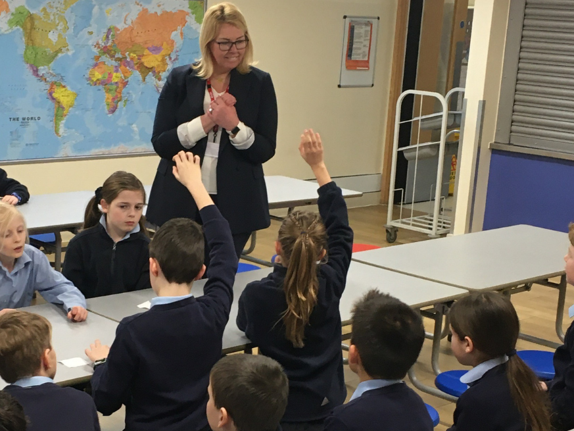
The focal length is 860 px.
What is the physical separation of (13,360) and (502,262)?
2756 mm

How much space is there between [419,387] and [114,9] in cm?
403

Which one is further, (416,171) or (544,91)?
(416,171)

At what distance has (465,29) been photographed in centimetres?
859

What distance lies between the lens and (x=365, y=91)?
335 inches

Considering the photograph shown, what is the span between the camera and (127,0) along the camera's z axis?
6572mm

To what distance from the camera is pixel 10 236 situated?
9.55 ft

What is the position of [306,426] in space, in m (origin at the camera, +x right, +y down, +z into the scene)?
(0.06, 0.63, 2.61)

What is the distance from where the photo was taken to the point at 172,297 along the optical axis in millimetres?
2208

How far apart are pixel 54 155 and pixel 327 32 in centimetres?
295

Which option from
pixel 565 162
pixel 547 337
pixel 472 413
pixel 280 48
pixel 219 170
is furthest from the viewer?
pixel 280 48

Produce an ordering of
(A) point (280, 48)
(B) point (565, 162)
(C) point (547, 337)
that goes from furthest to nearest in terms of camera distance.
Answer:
(A) point (280, 48) > (B) point (565, 162) > (C) point (547, 337)

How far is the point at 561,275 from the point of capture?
14.0 ft

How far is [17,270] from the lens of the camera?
9.73 ft

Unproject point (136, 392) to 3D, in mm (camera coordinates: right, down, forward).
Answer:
(-390, 458, 2215)

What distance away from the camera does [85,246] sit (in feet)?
10.8

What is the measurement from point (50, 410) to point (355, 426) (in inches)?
26.1

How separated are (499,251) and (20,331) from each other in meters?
2.97

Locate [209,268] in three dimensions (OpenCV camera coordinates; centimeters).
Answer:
(-21, 15, 238)

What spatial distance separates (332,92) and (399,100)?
1508 mm

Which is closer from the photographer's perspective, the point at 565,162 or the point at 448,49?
the point at 565,162

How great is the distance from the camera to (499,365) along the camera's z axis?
2219mm

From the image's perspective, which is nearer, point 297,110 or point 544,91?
point 544,91
